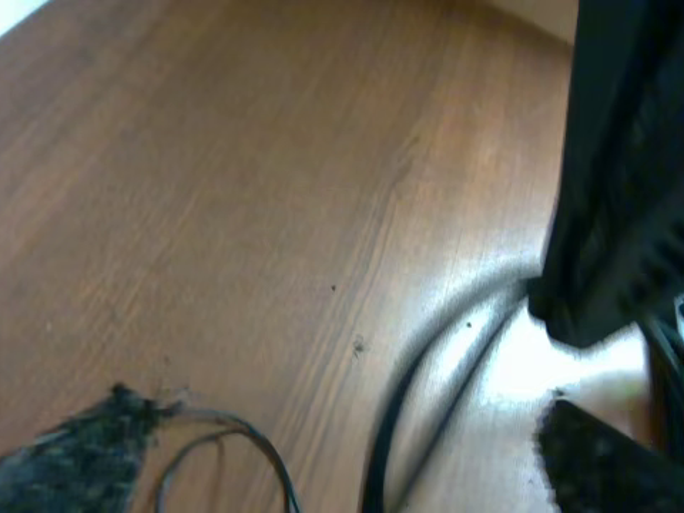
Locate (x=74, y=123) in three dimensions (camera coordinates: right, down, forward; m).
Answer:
(-0.247, -0.123, 0.431)

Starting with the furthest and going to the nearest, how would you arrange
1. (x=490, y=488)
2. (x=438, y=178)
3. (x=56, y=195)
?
(x=438, y=178)
(x=56, y=195)
(x=490, y=488)

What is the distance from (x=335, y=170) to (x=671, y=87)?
42.0 centimetres

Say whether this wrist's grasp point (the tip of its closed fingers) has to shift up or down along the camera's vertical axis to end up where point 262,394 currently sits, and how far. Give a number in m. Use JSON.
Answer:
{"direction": "down", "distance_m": 0.072}

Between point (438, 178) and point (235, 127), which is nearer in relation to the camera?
point (235, 127)

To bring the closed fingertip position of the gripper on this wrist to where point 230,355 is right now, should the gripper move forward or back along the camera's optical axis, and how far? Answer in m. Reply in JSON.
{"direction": "forward", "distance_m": 0.270}

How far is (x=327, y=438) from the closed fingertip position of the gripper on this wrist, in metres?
0.28

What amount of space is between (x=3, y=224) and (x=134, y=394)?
0.576ft

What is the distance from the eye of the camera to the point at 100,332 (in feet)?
1.15

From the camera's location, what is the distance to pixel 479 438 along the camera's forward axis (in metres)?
0.39

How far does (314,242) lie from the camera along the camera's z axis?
0.44 metres

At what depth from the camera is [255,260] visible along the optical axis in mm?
411

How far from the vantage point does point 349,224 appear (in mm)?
456

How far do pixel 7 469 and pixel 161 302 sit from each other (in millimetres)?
324

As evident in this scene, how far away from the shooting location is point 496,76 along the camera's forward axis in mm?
650

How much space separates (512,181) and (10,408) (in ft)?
1.72

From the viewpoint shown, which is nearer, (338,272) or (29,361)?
(29,361)

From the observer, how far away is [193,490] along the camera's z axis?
12.39 inches

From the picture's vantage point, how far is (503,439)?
390 millimetres

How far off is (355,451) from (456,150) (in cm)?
36.2

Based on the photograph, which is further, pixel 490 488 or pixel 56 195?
pixel 56 195

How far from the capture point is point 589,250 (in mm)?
96

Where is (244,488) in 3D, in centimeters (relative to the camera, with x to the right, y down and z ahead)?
(-6.8, 16.2, 32.3)

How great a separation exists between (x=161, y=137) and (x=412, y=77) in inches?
12.81

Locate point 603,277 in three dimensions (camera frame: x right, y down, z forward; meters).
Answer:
(0.054, 0.004, 0.094)

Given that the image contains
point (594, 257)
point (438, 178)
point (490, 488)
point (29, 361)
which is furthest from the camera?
point (438, 178)

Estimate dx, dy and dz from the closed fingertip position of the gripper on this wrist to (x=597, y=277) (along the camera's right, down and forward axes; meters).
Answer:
(0.052, -0.030, 0.000)
